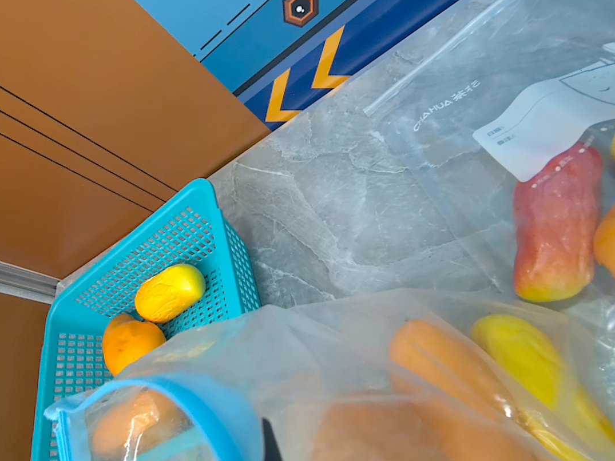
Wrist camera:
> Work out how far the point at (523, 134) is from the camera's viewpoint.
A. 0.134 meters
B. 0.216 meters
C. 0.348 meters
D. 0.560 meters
C.
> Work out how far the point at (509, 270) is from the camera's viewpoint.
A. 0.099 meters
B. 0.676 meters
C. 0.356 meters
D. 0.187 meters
C.
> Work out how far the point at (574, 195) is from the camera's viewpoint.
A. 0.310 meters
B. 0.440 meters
A.
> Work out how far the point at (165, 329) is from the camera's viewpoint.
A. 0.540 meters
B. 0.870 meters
A.
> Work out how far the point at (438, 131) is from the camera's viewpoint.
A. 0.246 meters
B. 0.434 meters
B.
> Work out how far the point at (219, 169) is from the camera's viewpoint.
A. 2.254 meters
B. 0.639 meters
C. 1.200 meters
B.
